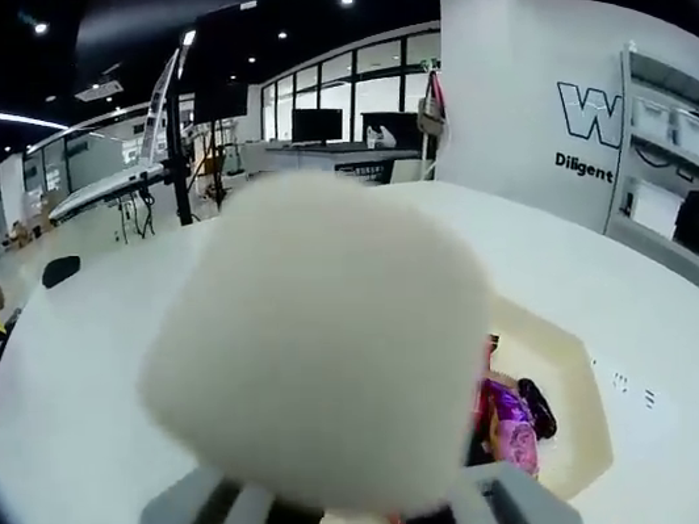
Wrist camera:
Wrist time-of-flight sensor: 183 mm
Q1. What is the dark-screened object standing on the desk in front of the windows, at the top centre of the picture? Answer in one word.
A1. Monitor

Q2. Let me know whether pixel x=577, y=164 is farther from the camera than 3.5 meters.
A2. no

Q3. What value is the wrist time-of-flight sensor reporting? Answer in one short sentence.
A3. The wrist time-of-flight sensor reads 183 mm.

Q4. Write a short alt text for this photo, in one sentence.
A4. A blurry, pale object fills the middle of a robot gripper camera's view of a white table in a bright office.

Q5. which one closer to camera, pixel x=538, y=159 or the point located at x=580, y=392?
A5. the point located at x=580, y=392

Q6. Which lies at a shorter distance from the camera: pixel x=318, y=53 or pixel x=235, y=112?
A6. pixel x=235, y=112

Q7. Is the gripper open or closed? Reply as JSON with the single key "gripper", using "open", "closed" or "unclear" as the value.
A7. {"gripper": "unclear"}

